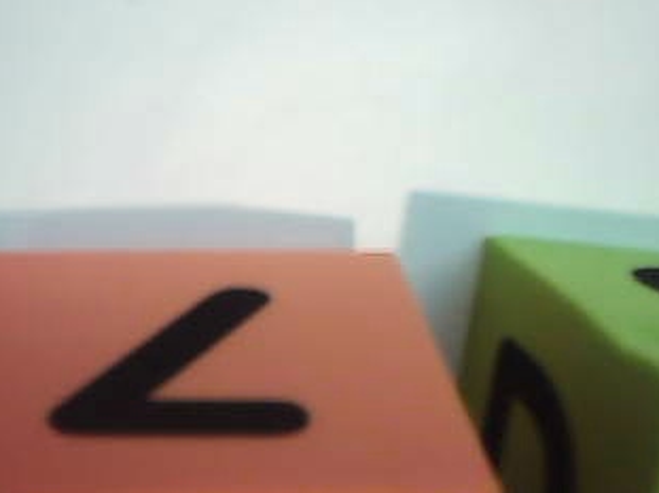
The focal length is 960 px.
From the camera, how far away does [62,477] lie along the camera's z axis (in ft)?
0.239

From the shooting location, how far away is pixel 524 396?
0.118 meters

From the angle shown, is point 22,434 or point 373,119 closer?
point 22,434

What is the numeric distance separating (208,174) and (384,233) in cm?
2.6

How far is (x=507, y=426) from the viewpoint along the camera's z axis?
4.79 inches

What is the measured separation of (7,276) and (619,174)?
0.273 feet

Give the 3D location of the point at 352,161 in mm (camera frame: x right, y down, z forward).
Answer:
(3, -11, 127)

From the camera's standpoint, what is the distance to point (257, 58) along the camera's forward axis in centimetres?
12.1

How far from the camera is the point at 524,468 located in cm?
11.6

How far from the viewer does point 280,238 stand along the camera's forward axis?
128 mm

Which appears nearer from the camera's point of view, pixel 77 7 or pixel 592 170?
pixel 77 7

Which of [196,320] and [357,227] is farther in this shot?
[357,227]

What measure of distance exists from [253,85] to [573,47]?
43mm

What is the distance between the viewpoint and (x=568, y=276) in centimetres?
11.8

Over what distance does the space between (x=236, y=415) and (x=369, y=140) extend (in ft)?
0.177

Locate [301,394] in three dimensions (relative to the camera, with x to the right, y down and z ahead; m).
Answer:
(-0.003, 0.014, 0.088)

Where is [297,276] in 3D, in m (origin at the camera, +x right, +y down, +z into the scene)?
(-0.004, 0.004, 0.120)

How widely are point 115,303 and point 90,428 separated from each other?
0.029 m

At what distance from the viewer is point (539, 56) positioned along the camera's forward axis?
12.9 cm

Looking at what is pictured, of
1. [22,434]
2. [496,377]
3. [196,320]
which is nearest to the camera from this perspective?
[22,434]

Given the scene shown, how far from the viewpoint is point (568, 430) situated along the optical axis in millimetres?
107

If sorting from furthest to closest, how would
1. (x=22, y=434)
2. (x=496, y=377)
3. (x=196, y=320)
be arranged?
(x=496, y=377), (x=196, y=320), (x=22, y=434)

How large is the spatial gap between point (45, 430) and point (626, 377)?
0.056 meters
